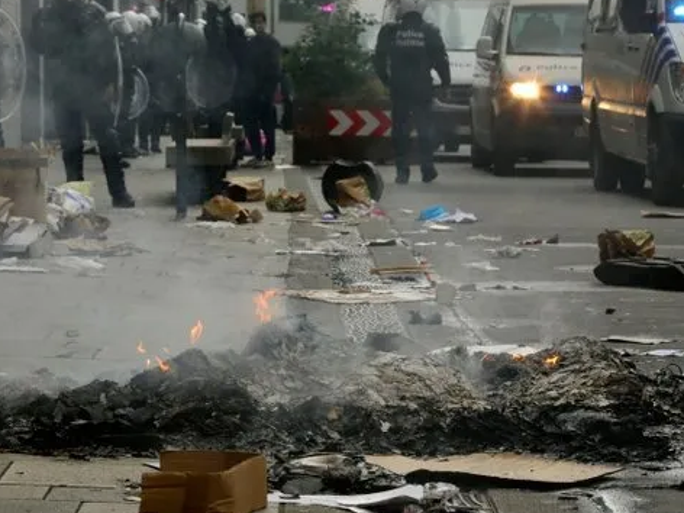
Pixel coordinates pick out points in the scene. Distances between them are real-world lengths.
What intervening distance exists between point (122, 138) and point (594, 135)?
8.64m

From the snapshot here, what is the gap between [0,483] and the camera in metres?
5.95

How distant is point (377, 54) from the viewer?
24242 millimetres

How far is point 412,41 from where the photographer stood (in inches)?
932

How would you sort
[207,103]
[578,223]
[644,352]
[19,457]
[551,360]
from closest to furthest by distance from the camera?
[19,457], [551,360], [644,352], [578,223], [207,103]

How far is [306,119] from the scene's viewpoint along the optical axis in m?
27.6

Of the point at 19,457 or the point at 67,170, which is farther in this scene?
the point at 67,170

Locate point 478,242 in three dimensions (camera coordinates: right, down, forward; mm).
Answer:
(896, -90, 15707)

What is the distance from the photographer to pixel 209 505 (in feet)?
17.8

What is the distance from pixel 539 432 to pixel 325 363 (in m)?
0.95

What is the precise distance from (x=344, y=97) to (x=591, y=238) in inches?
447

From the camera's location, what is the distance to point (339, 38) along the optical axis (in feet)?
92.2

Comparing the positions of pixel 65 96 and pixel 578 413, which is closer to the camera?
pixel 578 413

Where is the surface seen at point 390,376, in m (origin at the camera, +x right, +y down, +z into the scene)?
(0.15, 0.36, 7.25)

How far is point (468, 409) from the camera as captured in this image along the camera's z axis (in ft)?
23.0

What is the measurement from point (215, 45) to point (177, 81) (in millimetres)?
10180

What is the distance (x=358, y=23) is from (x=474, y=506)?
2302 centimetres

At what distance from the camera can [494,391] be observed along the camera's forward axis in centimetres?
749

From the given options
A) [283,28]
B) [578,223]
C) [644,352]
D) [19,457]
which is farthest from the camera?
[283,28]

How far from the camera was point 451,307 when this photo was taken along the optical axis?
1117 centimetres

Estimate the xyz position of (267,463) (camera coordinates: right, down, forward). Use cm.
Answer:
(-19, 53, 616)

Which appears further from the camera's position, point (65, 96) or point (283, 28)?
point (283, 28)

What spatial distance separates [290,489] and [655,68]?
14436 millimetres
